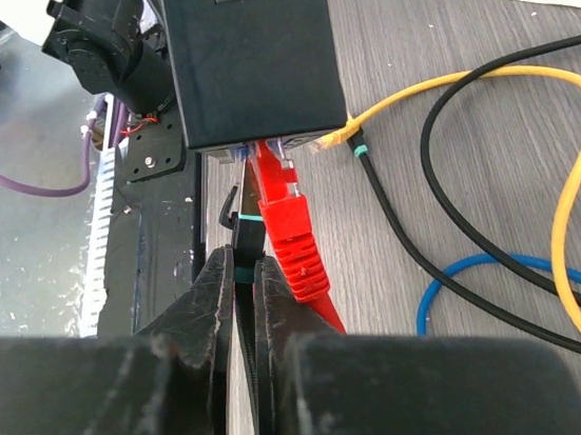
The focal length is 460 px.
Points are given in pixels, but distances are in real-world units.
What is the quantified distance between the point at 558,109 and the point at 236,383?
297 mm

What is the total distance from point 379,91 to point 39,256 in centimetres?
39.1

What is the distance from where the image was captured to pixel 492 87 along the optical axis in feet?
1.123

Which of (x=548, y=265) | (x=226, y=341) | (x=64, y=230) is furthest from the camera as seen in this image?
(x=64, y=230)

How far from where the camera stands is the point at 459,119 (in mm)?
344

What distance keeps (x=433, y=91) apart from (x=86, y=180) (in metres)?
0.347

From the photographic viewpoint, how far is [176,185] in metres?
0.433

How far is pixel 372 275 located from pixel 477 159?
109 millimetres

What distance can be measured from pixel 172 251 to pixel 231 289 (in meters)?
0.311

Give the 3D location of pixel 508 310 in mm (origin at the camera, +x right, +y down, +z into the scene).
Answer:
(132, 57, 289)

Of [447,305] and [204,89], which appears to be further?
[447,305]

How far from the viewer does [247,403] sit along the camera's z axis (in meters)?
0.335

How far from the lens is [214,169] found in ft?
1.391

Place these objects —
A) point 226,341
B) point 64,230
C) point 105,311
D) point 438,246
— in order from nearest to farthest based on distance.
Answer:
point 226,341, point 438,246, point 105,311, point 64,230

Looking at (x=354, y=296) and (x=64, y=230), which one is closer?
(x=354, y=296)

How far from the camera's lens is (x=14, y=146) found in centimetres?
58.0

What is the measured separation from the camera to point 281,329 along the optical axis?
3.33 inches

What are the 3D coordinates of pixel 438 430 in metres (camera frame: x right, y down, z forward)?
(0.010, 0.014, 0.031)

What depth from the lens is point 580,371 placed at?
0.265m

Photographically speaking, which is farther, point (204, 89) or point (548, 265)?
point (548, 265)

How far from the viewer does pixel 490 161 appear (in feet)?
1.064

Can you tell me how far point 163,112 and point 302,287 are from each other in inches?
15.98

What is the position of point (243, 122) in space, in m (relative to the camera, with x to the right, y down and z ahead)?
(-0.009, -0.019, 0.088)
